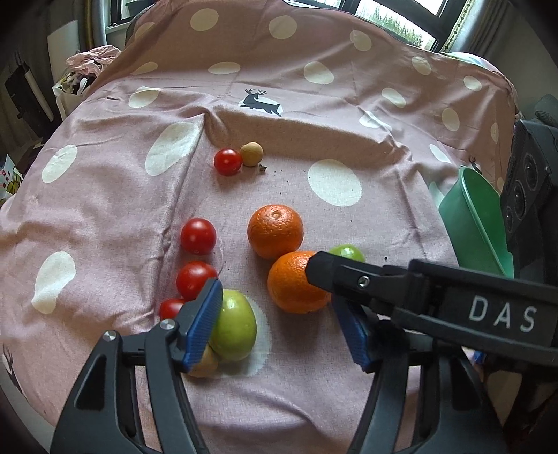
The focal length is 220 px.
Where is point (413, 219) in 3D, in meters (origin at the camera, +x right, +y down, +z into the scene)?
(0.149, -0.010, 0.206)

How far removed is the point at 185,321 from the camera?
0.077 meters

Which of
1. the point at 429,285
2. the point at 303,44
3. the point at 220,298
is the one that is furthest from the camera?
the point at 303,44

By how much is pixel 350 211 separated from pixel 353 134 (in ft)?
0.346

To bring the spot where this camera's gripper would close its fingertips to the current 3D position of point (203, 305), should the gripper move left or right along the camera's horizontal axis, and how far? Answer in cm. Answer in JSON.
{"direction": "left", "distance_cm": 3.5}

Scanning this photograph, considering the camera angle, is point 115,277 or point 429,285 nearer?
point 429,285

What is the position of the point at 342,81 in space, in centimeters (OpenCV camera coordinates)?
(13.3, -30.8, 36.0)

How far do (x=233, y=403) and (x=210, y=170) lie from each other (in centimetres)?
19.7

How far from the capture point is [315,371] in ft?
0.418

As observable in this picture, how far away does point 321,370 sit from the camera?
0.128 meters

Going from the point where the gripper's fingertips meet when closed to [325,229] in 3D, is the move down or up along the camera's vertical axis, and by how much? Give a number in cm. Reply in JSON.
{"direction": "up", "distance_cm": 3.3}

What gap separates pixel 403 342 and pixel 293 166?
206mm

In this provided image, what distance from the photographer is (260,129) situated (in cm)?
22.4

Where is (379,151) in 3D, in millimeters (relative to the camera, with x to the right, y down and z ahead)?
(133, -102, 250)

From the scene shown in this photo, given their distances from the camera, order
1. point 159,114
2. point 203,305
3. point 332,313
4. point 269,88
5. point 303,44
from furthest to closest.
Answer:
point 303,44 > point 269,88 > point 159,114 > point 332,313 > point 203,305

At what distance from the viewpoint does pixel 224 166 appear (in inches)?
7.61

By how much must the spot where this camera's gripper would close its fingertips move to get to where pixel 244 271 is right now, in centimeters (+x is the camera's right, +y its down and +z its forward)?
(-2.7, -0.2, 3.1)

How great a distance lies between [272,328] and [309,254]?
0.200 feet

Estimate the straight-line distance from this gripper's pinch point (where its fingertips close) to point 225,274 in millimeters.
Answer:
49

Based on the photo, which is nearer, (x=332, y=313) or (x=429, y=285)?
(x=429, y=285)

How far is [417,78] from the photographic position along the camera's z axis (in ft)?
1.243

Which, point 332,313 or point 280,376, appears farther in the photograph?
point 332,313

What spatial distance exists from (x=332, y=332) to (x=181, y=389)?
12.8 cm

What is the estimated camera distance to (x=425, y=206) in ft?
0.685

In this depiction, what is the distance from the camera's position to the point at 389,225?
0.697ft

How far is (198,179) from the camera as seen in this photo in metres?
0.185

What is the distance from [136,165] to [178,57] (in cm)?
36.3
